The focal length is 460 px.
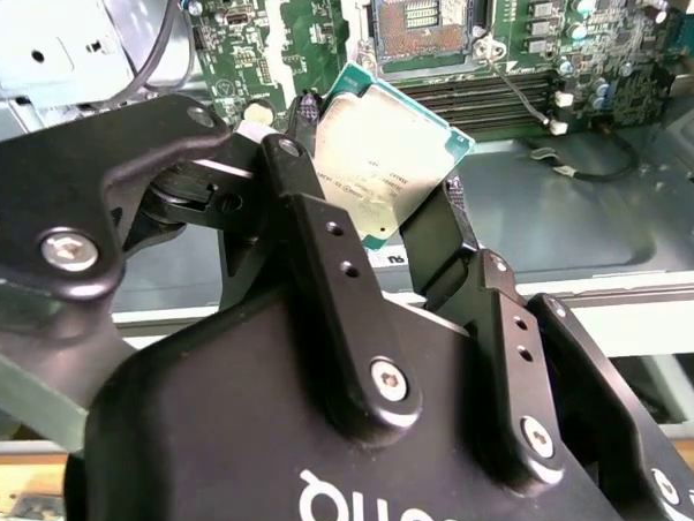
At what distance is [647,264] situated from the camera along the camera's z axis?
0.235m

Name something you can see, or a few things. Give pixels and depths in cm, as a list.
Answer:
- socket (423, 16): 26.5 cm
- cpu (384, 165): 14.7 cm

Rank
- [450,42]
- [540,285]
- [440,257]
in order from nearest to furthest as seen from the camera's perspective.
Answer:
[440,257] < [540,285] < [450,42]

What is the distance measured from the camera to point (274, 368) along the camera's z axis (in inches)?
2.67

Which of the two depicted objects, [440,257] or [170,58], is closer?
[440,257]

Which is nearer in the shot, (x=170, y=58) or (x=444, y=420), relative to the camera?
(x=444, y=420)

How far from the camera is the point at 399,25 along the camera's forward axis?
270 mm

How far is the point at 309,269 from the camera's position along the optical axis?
0.081 m

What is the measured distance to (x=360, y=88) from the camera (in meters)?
0.135

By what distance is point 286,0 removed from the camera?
0.266m

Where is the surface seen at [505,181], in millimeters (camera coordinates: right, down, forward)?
(104, -52, 300)

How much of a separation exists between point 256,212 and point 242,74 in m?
0.218

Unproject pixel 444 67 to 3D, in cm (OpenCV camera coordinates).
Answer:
(6.2, -12.3, 29.0)

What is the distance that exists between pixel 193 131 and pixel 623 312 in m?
0.218

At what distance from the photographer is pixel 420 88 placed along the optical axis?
0.299 metres

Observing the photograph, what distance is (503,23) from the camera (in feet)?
0.894

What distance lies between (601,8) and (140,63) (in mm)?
263

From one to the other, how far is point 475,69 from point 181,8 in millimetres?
186
